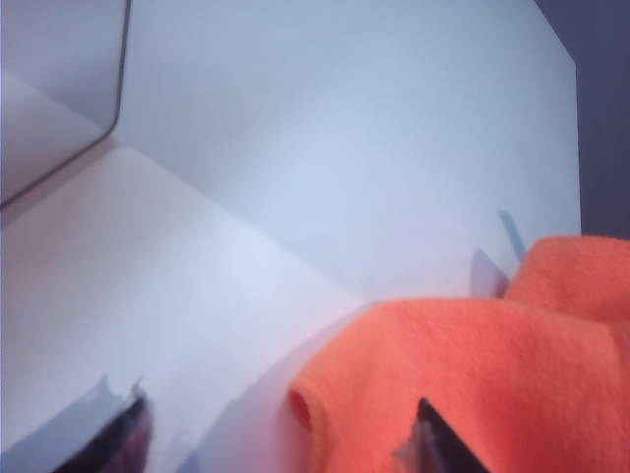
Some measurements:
The lateral offset of the orange cloth seen at (526, 370) from the gripper fingertips is 87 millimeters right.
To be level with the orange cloth seen at (526, 370), the gripper must still advance 63 millimeters.
